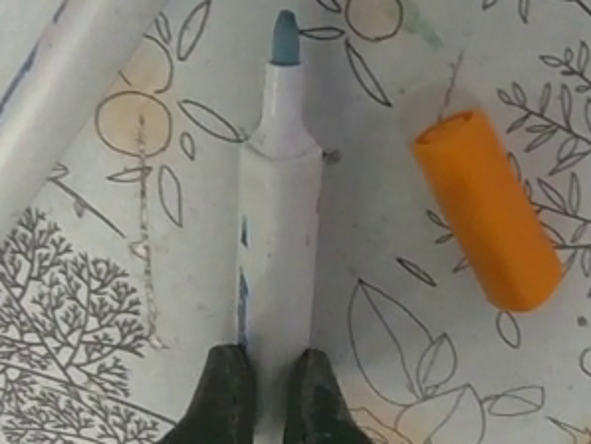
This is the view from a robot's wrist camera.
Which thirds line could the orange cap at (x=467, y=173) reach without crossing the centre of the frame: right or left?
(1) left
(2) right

2

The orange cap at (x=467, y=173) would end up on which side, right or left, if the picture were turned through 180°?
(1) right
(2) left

2

